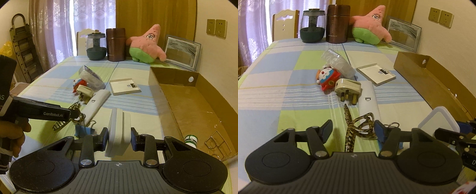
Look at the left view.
Judging by eye, the white box at [118, 134] is 11.5 cm from the camera.
Measured from the camera, the closer of point [202, 117] and point [159, 36] is point [202, 117].
Of point [187, 67] and point [203, 98], the more distant from the viewpoint is point [187, 67].
From the camera's viewpoint, the farther of point [28, 84] and point [200, 51] is point [28, 84].
The distance between the lens and point [32, 90] is 36.3 cm.
